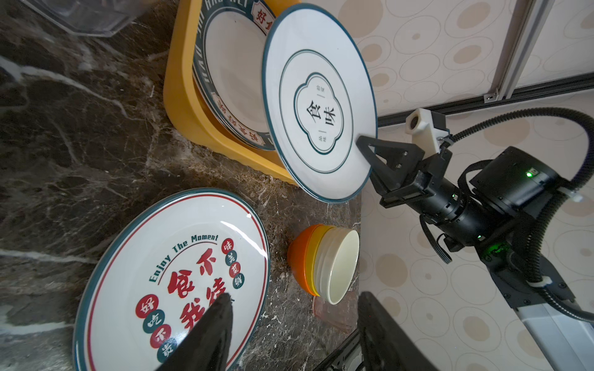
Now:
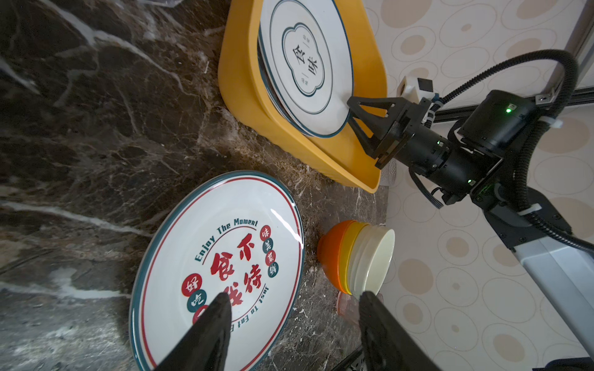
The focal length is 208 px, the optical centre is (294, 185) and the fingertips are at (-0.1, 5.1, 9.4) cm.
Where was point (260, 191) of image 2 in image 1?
[219, 206]
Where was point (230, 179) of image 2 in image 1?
[183, 198]
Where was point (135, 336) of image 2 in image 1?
[80, 365]
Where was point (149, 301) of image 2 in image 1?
[96, 328]
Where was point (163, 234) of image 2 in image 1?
[109, 259]
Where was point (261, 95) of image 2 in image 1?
[199, 119]
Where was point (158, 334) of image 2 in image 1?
[110, 361]
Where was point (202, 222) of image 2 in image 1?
[155, 243]
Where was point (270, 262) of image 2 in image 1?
[235, 273]
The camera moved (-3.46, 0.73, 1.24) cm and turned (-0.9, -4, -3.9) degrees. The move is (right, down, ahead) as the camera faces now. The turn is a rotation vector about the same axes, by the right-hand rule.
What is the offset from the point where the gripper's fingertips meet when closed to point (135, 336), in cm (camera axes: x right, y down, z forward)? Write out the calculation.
In image 1: (80, 365)
Lens distortion: small
With the camera's turn undone = (80, 365) rotated by (0.9, 4, 3.9) degrees = (100, 335)
Parallax in x = 100 - 135 = -35 px
Pixels from centre = 100 - 294 = -194 px
Depth = (focal length * move right - pixels from centre * move ahead) / parallax = (208 * (-3.46) - (-194) * 1.24) / (-35) = (-719.68 - (-240.56)) / (-35) = -479.12 / (-35) = 13.7 cm
Right of the camera ≈ -10.5 cm
Down from the camera ≈ 9.3 cm
Offset = (right, down, depth) - fingertips = (-10.5, 9.3, 13.7) - (-0.1, 5.1, 9.4) = (-10.4, 4.2, 4.3) cm
Is that point where the fingertips would close? no
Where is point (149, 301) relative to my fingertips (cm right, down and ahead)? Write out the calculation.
In image 1: (96, 328)
Lens distortion: small
With the camera's turn undone = (96, 328) rotated by (0.9, 4, 3.9) degrees = (115, 302)
Parallax in x = 115 - 149 = -34 px
Pixels from centre = 115 - 294 = -179 px
Depth = (focal length * move right - pixels from centre * move ahead) / parallax = (208 * (-3.46) - (-179) * 1.24) / (-34) = (-719.68 - (-221.96)) / (-34) = -497.72 / (-34) = 14.6 cm
Right of the camera ≈ -10.2 cm
Down from the camera ≈ 7.6 cm
Offset = (right, down, depth) - fingertips = (-10.2, 7.6, 14.6) - (-0.1, 5.1, 9.4) = (-10.1, 2.5, 5.2) cm
Is that point where the fingertips would close? no
